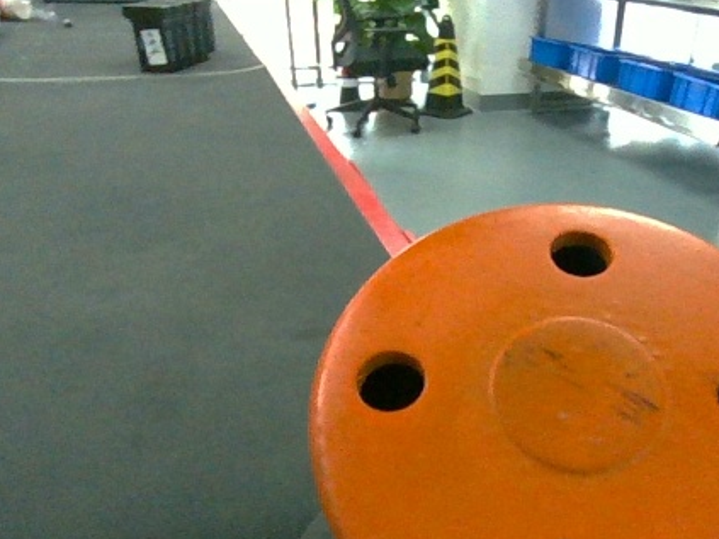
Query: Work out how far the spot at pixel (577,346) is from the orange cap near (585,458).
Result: approximately 1.1 cm
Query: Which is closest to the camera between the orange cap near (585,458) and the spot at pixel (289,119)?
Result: the orange cap near (585,458)
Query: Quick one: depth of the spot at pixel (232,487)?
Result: approximately 40.7 cm
